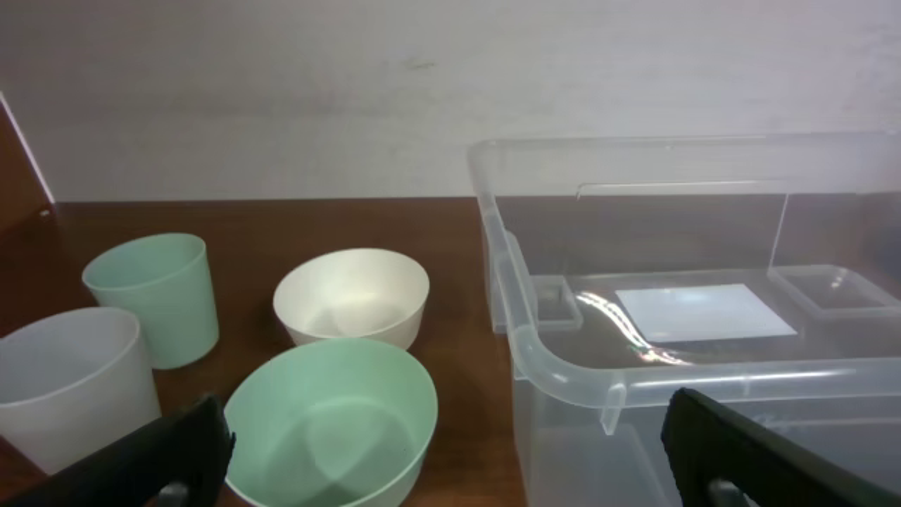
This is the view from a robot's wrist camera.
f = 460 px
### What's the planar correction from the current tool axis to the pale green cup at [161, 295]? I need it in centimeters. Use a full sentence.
The alignment correction needed for the pale green cup at [161, 295] in the gripper frame is 19.7 centimeters left and 8.7 centimeters down.

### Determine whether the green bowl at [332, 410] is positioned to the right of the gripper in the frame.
no

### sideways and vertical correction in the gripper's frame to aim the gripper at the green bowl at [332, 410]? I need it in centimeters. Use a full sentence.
The alignment correction needed for the green bowl at [332, 410] in the gripper's frame is 8.0 centimeters left and 15.6 centimeters down.

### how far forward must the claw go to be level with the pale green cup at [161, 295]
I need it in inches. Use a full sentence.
The pale green cup at [161, 295] lies ahead of the gripper tips, along the gripper axis, by 7.6 inches.

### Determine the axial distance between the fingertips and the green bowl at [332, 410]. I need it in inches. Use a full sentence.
Along the gripper's pointing direction, the green bowl at [332, 410] lies ahead of the fingertips by 6.2 inches.

